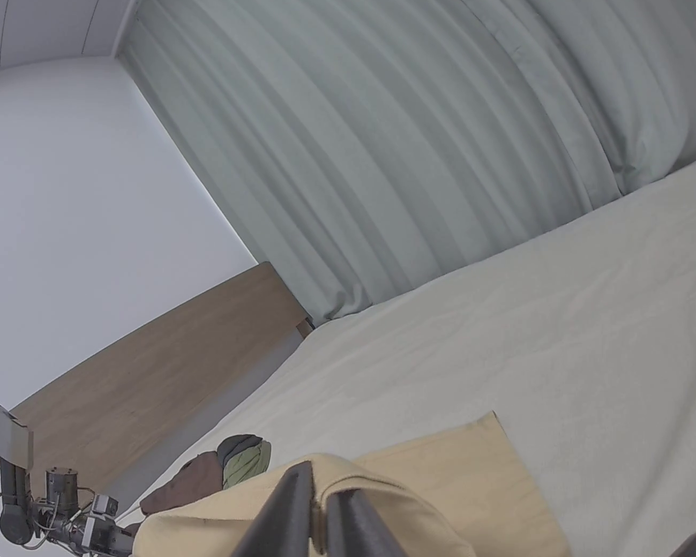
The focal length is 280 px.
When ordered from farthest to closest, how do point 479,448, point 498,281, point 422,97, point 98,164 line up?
point 98,164 → point 422,97 → point 498,281 → point 479,448

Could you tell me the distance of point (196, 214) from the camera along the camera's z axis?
138.1 cm

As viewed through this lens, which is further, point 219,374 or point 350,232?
point 350,232

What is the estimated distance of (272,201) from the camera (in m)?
1.336

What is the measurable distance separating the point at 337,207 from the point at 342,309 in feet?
1.648

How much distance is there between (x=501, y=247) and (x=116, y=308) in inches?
60.69

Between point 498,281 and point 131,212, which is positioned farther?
point 131,212

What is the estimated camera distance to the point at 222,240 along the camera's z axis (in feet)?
4.724

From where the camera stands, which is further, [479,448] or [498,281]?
[498,281]

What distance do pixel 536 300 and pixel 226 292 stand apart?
3.989 ft

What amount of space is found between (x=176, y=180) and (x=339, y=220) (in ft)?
3.165

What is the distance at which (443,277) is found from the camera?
1.082 meters

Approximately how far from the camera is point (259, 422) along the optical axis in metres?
0.708

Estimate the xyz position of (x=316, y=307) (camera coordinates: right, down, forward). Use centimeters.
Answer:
(-16.0, 14.9, 143.4)

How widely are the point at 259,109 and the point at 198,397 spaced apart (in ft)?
4.289

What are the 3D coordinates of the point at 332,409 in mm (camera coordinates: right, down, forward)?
(-30, 294, 583)

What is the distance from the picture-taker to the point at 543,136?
2.673 ft

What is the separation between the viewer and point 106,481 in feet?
1.789

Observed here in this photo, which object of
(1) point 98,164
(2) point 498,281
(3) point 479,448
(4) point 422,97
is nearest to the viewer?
(3) point 479,448

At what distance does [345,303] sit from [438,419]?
1038 mm

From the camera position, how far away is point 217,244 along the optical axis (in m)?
1.403

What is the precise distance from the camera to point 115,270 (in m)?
0.960

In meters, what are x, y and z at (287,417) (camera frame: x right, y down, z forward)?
(-0.153, 0.360, 0.655)
